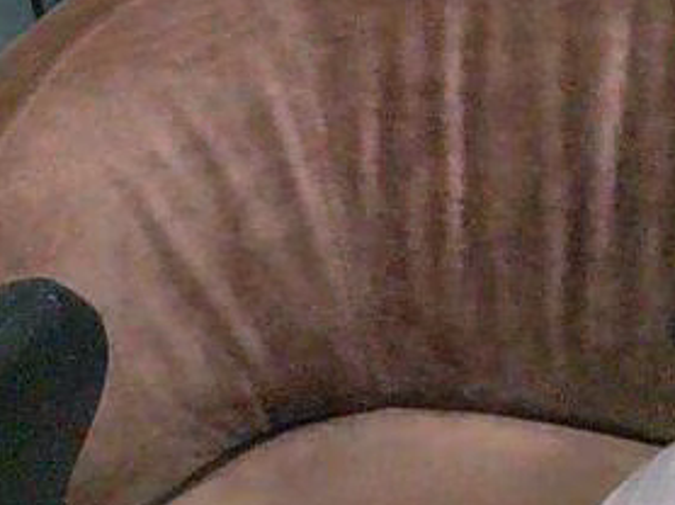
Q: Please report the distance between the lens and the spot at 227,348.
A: about 26.6 inches
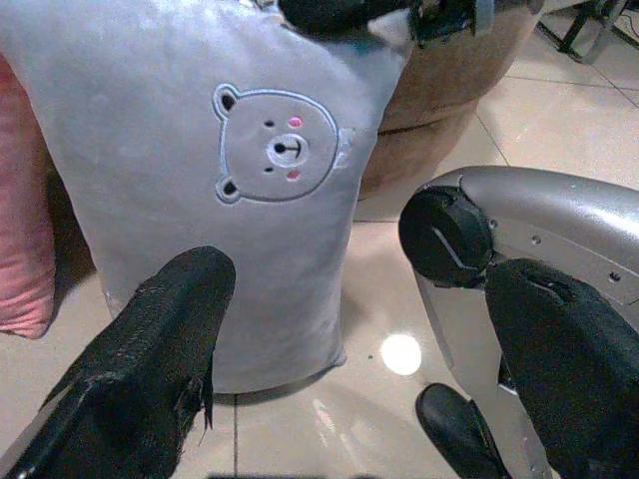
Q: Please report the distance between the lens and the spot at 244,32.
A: about 9.7 inches
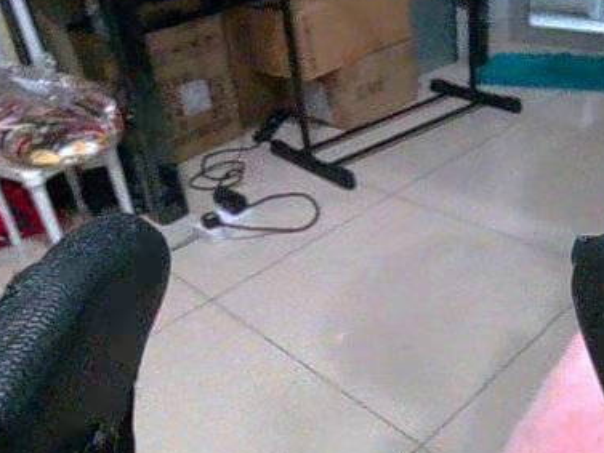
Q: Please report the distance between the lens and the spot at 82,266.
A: about 3.1 inches
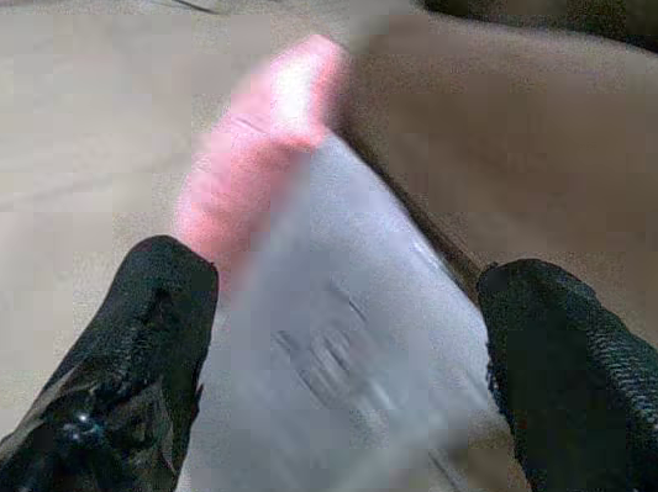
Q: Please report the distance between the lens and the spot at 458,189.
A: about 15.5 inches
